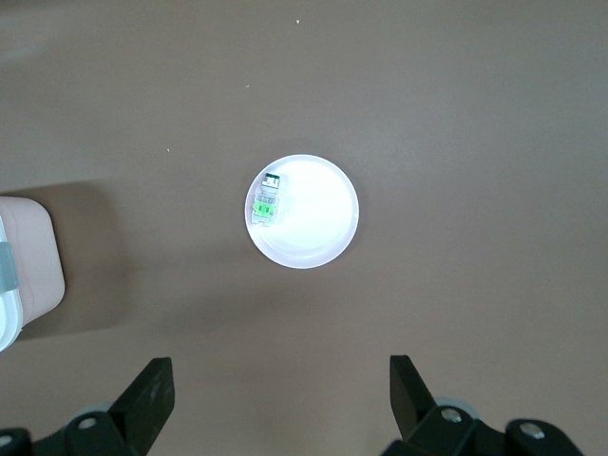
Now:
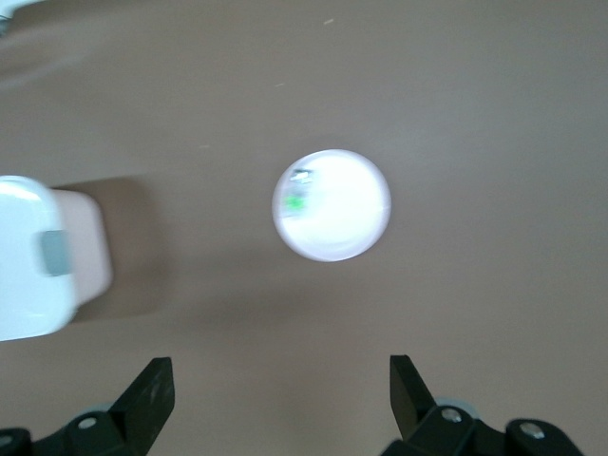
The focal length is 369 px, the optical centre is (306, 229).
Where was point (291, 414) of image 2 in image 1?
[263, 428]
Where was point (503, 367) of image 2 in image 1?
[474, 370]
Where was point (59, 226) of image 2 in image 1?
[4, 237]
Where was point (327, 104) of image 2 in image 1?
[297, 106]
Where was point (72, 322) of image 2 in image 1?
[19, 340]
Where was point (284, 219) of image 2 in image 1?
[254, 226]
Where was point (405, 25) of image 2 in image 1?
[376, 27]
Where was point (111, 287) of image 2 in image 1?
[64, 300]
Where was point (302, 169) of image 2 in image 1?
[271, 174]
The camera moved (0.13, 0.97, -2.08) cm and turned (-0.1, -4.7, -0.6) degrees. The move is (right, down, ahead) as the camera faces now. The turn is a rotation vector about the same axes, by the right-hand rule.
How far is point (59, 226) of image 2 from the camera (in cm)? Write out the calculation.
Match in image 1: (4, 237)
Lens distortion: small
With the camera's turn undone = (4, 237) rotated by (0.1, 4.7, 0.6) degrees = (51, 233)
Shift in x = 51 - 59 = -8 px, too small to triangulate
Depth: about 52.6 cm
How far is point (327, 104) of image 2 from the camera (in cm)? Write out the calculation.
Match in image 1: (297, 106)
Lens distortion: small
With the camera's turn undone = (297, 106) rotated by (0.1, 4.7, 0.6) degrees = (329, 105)
Shift in x = 329 - 327 = 2 px, too small to triangulate
Depth: about 61.0 cm
